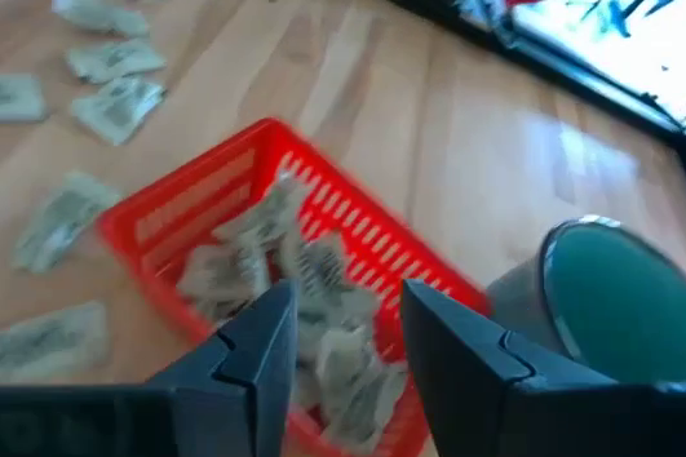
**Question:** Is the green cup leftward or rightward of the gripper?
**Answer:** right

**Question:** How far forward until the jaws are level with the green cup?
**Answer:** 10.2 centimetres

